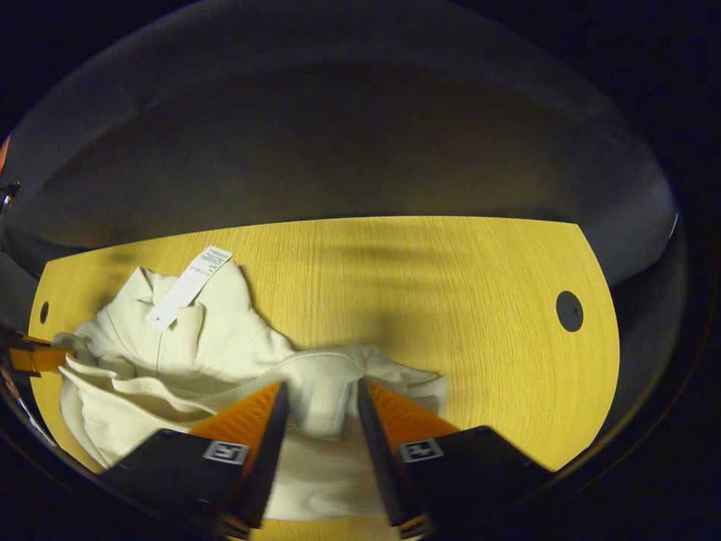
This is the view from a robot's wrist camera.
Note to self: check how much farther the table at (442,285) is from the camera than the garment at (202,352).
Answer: About 5.3 cm
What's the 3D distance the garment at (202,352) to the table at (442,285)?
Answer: About 21.9 cm
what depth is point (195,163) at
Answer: About 14.6 cm
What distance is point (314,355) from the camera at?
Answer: About 14.9 cm
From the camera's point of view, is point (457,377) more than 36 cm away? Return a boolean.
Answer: False
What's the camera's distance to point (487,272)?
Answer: About 22.0 cm
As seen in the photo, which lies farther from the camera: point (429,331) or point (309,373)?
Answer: Point (429,331)
